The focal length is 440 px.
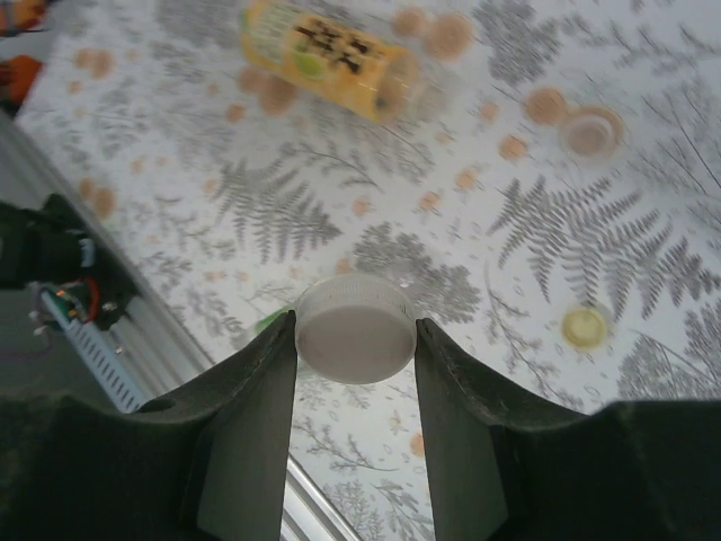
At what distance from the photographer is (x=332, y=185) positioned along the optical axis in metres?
0.41

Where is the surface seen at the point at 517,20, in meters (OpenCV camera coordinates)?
(0.126, -0.201, 0.357)

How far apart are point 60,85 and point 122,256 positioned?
0.893ft

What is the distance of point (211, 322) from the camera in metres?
0.46

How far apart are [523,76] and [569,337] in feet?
0.68

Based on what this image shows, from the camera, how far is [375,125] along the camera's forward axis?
1.315ft

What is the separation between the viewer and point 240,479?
0.08 m

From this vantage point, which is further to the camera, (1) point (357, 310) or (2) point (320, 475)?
(2) point (320, 475)

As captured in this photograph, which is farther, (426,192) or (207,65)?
(207,65)

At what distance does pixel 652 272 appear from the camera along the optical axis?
0.31 meters

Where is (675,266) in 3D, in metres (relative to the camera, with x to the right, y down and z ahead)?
(0.216, -0.002, 0.303)

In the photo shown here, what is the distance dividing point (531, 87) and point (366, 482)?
1.163ft

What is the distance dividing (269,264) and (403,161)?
0.16 metres

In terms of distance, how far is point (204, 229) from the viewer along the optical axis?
18.57 inches

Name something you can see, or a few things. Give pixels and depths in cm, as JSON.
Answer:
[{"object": "white screw cap", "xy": [355, 329], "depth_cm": 13.4}, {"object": "pale yellowish cap", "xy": [586, 327], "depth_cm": 32.2}]

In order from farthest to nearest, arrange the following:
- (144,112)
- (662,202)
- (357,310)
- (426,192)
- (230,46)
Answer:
1. (144,112)
2. (230,46)
3. (426,192)
4. (662,202)
5. (357,310)

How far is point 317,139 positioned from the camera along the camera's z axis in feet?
1.39

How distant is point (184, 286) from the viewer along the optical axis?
1.565ft
